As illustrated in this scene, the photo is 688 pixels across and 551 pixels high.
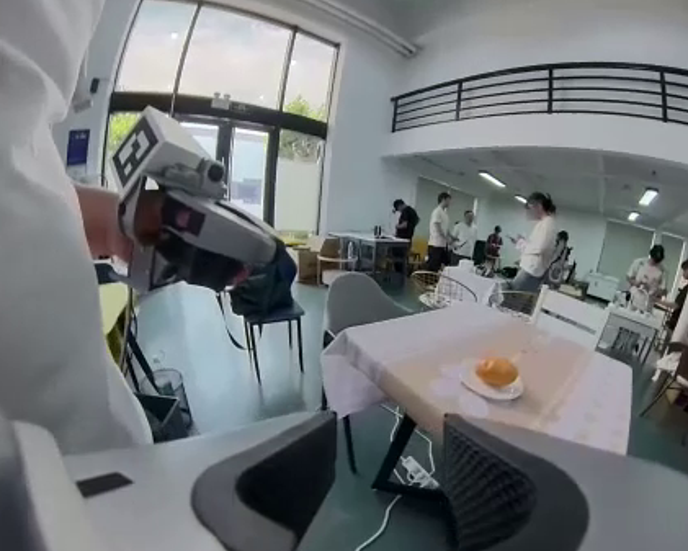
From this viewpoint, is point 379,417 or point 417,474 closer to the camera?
point 417,474

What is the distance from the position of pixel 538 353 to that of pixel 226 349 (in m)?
1.81

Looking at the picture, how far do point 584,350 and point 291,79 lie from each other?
432.4 cm

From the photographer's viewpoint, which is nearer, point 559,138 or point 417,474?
point 417,474

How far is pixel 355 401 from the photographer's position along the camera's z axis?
586mm

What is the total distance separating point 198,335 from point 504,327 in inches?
80.13

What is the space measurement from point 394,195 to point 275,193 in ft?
6.95

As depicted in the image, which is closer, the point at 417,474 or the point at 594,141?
the point at 417,474

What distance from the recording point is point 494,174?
3.84 meters

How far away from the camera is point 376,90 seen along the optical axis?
3655 millimetres

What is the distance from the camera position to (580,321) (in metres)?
0.72

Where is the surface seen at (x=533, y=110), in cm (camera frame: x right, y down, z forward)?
(215.0, -206.8, 211.1)

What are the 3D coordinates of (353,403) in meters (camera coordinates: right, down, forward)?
(0.017, 0.327, 0.586)

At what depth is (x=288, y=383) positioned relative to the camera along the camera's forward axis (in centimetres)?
134.0

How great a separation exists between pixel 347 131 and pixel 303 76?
1081mm

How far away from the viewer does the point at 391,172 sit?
13.904 feet

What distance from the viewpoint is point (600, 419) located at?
255 mm

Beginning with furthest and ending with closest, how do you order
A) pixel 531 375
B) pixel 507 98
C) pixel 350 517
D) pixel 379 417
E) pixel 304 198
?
pixel 304 198 → pixel 507 98 → pixel 379 417 → pixel 350 517 → pixel 531 375

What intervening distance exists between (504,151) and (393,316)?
3.25 metres

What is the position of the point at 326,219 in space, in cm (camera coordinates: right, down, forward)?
(-28.9, -86.1, 382.9)

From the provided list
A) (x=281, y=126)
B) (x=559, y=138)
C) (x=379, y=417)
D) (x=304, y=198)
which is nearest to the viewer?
(x=379, y=417)

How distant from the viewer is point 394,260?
3719mm

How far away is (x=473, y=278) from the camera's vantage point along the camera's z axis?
1869 millimetres
